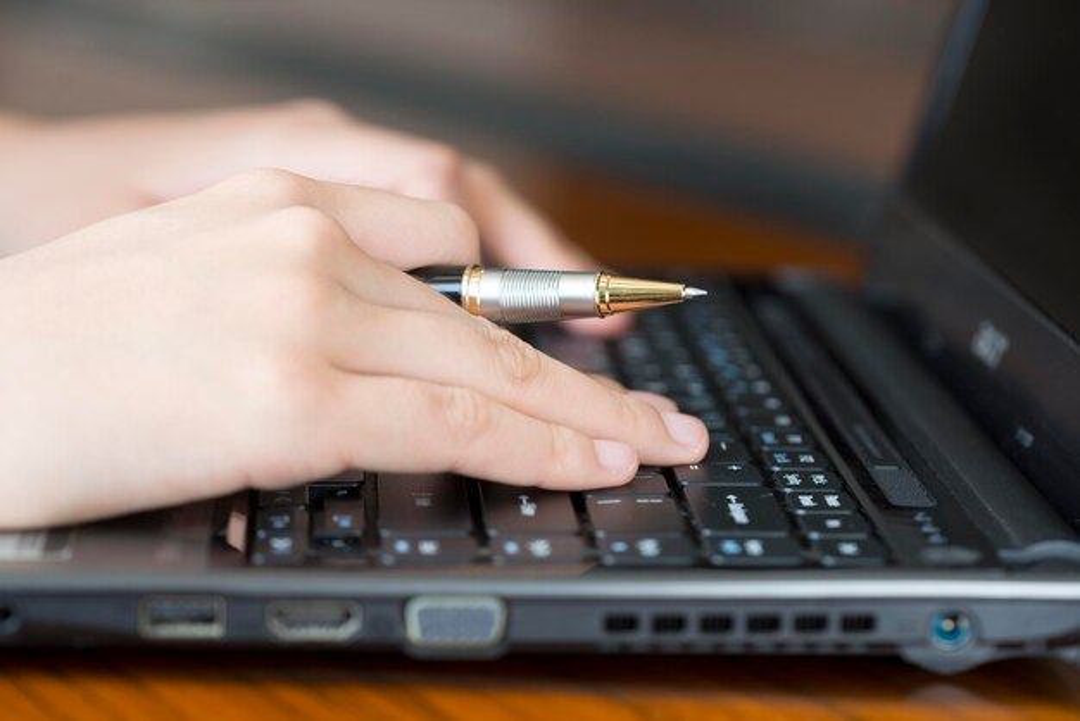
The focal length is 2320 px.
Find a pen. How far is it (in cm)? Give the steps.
Pixel: (547, 294)
Edge pixels: (413, 273), (706, 294)
Size in pixels = √((706 - 413)² + (294 - 273)²) = 294 px
True size ≈ 5.6 cm
Depth = focal length × true size / size in pixels = 2320 × 5.6 / 294 = 44.2 cm
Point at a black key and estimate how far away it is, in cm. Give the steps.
Pixel: (735, 511)
Edge pixels: (687, 501), (785, 520)
Size in pixels = √((785 - 687)² + (520 - 501)²) = 100 px
True size ≈ 1.8 cm
Depth = focal length × true size / size in pixels = 2320 × 1.8 / 100 = 41.8 cm
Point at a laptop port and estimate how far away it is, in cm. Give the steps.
Pixel: (454, 621)
Edge pixels: (406, 621), (504, 621)
Size in pixels = 504 - 406 = 98 px
True size ≈ 1.6 cm
Depth = focal length × true size / size in pixels = 2320 × 1.6 / 98 = 37.9 cm
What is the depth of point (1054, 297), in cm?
46.4
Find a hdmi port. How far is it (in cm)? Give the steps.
Pixel: (313, 620)
Edge pixels: (266, 620), (361, 621)
Size in pixels = √((361 - 266)² + (621 - 620)²) = 95 px
True size ≈ 1.6 cm
Depth = focal length × true size / size in pixels = 2320 × 1.6 / 95 = 39.1 cm
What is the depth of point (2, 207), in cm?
51.7
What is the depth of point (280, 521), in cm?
39.6
